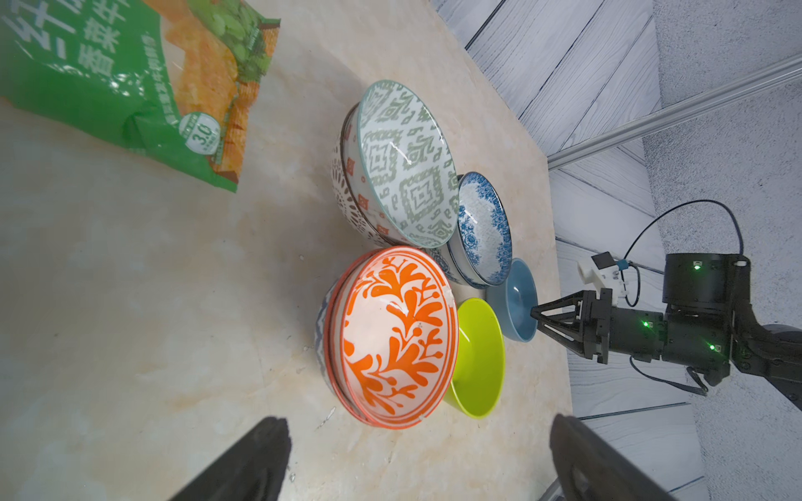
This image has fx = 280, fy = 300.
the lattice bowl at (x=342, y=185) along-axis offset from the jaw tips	13.2 centimetres
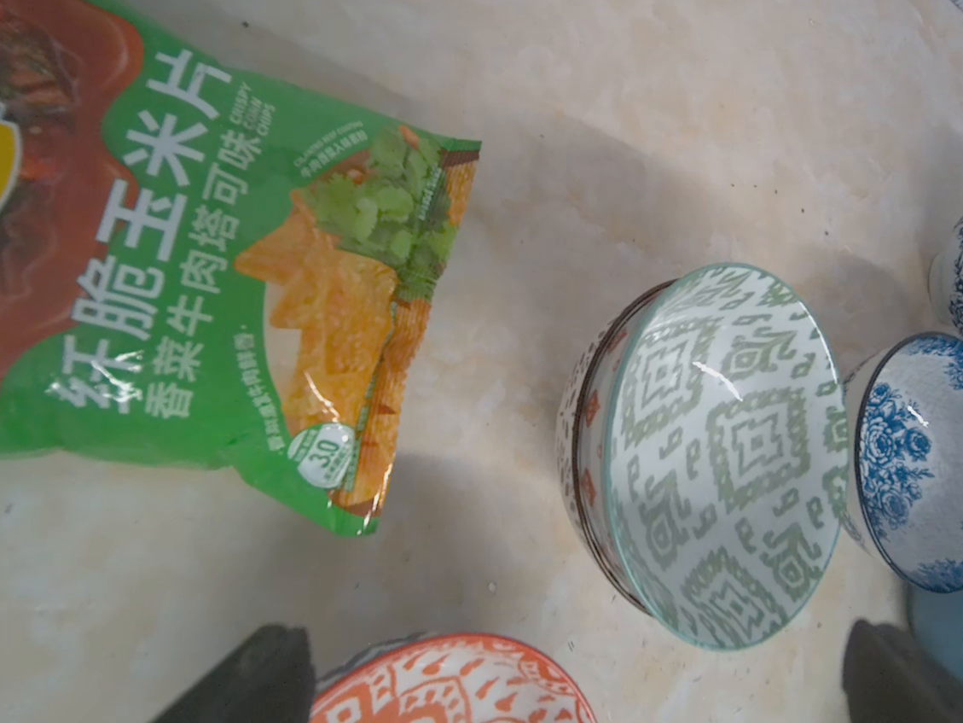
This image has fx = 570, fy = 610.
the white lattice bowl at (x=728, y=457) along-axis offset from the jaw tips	12.7 centimetres
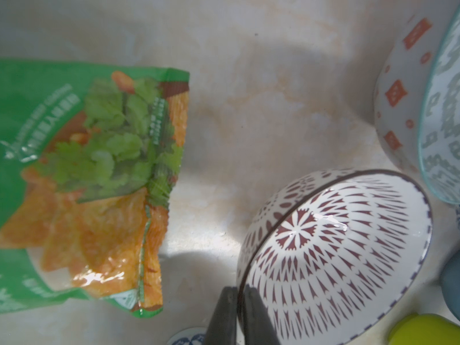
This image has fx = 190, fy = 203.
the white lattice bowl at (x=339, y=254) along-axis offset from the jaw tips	3.7 centimetres
